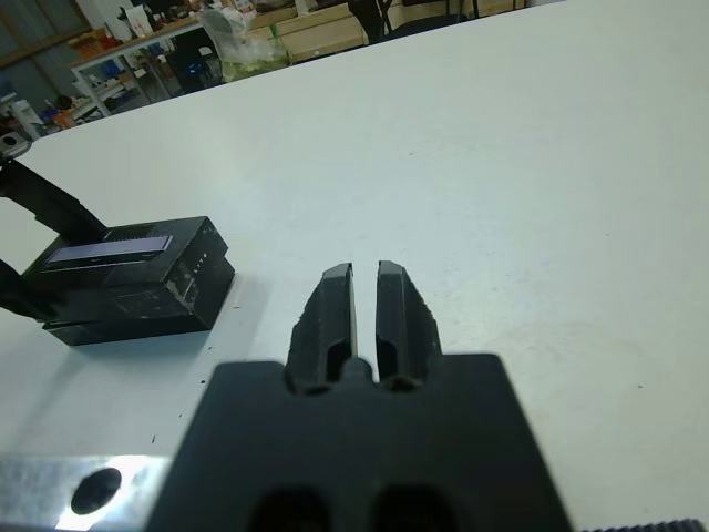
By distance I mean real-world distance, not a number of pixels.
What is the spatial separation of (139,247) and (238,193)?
0.448 ft

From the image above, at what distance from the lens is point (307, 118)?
0.397 m

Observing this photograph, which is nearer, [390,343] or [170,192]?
[390,343]

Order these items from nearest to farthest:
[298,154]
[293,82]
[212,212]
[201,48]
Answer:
[212,212]
[298,154]
[293,82]
[201,48]

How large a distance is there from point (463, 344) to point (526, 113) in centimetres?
23.8

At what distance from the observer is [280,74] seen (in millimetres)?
562

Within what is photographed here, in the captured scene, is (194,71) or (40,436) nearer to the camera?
(40,436)

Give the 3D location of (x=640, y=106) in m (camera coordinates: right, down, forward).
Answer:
(0.213, -0.138, 0.250)

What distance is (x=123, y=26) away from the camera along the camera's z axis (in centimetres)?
302.7

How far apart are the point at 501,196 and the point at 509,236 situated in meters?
0.040

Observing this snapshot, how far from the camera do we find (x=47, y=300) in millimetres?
183

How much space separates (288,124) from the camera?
39.7 cm

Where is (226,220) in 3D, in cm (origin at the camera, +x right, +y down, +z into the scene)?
(-11.8, -5.4, 27.7)

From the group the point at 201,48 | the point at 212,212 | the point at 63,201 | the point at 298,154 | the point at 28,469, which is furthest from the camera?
the point at 201,48

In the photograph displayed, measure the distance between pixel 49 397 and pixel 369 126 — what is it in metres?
0.333

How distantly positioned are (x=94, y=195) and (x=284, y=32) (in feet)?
8.333

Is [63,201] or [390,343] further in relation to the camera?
[63,201]

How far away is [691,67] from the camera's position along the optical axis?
277 millimetres

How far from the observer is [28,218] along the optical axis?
1.295 ft

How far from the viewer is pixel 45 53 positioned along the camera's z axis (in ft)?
11.106

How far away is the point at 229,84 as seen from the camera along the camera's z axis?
601mm

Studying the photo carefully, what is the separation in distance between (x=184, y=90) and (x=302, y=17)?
189.2 centimetres

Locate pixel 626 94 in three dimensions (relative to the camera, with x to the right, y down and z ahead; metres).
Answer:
(0.216, -0.157, 0.267)
